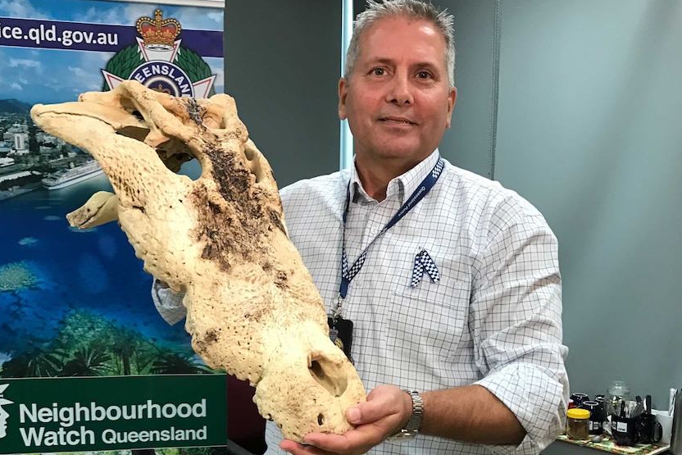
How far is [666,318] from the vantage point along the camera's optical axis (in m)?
3.17

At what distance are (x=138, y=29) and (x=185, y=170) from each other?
0.56 meters

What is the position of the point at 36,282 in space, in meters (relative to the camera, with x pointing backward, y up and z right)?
(-2.41, -0.20, -1.11)

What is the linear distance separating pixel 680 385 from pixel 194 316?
9.15 feet

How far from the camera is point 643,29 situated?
3234 mm

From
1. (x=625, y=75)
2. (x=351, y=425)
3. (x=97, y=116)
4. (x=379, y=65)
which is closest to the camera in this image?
(x=351, y=425)

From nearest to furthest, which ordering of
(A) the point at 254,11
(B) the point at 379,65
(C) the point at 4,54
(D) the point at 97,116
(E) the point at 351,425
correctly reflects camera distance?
(E) the point at 351,425 → (D) the point at 97,116 → (B) the point at 379,65 → (C) the point at 4,54 → (A) the point at 254,11

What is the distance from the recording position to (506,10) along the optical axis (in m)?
3.72

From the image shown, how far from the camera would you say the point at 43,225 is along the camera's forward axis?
241cm

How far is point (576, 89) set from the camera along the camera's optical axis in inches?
137

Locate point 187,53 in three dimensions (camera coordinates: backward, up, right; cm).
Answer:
(-248, 65, -58)

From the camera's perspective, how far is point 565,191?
3541 millimetres

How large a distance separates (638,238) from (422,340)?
213 cm

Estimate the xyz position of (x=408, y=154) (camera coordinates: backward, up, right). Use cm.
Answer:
(-170, 19, 18)

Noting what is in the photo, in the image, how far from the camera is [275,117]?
4.15m

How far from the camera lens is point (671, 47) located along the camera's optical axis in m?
3.16

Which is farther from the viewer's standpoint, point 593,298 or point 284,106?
point 284,106

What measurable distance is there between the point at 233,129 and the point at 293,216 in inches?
19.4

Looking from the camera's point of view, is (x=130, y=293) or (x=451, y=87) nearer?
(x=451, y=87)

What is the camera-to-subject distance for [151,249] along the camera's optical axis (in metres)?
1.21

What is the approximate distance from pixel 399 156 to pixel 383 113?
0.38 feet

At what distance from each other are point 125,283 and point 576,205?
2329mm

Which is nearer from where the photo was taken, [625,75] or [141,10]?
[141,10]
